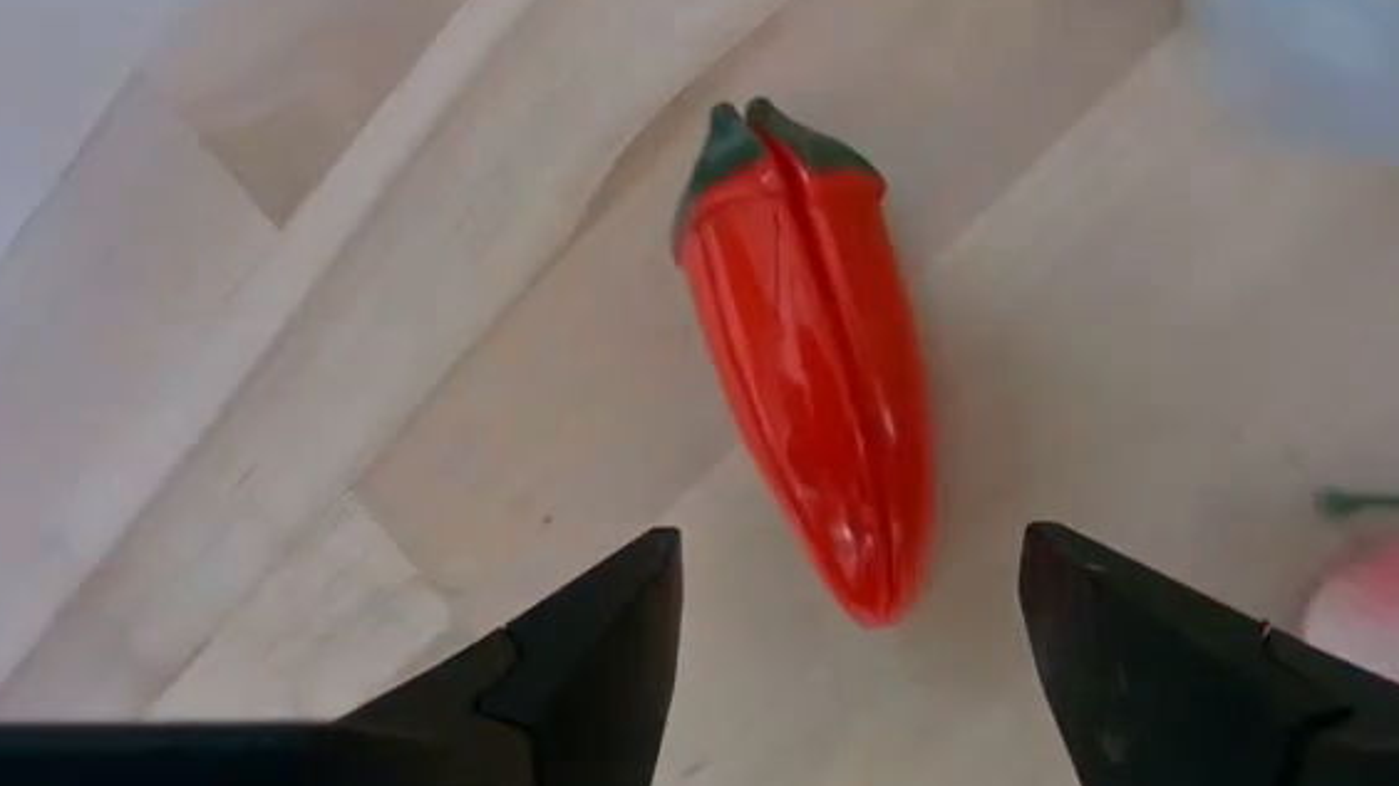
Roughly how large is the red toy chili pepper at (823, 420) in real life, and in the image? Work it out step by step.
Actual span ≈ 8.1 cm
Edges: (755, 102), (867, 624)
Apparent span = √((867 - 755)² + (624 - 102)²) = 534 px
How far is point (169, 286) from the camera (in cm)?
16.0
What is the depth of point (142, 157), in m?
0.159
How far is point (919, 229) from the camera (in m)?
0.130
